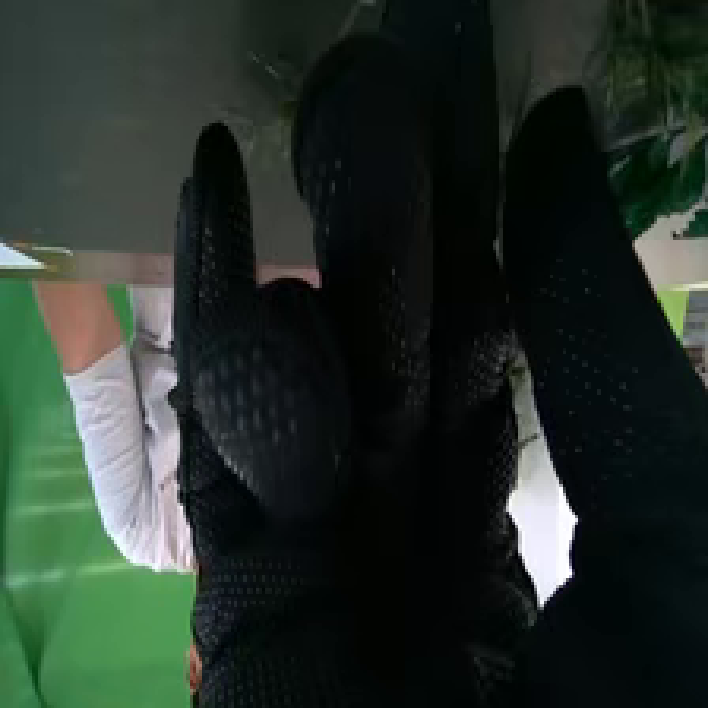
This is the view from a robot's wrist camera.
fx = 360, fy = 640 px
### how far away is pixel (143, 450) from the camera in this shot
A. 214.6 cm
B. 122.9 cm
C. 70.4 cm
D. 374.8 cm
C.

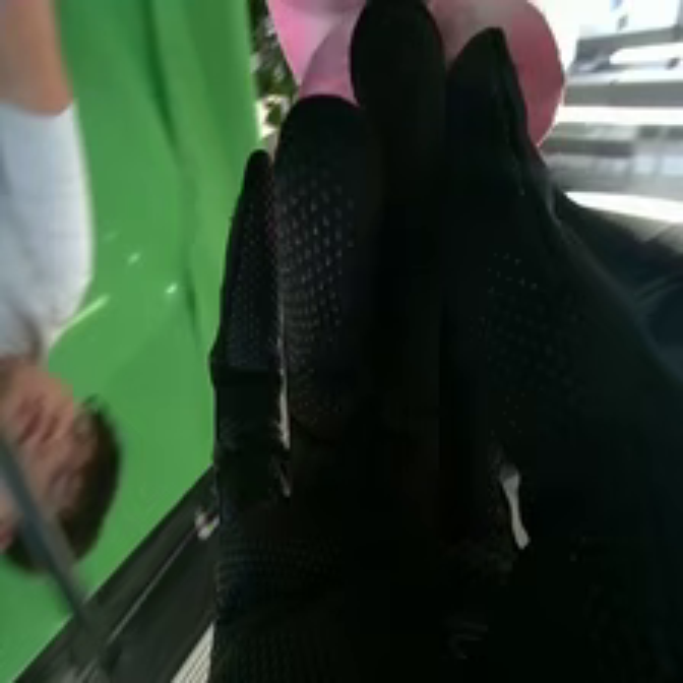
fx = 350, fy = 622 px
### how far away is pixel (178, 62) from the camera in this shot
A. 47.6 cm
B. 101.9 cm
B.

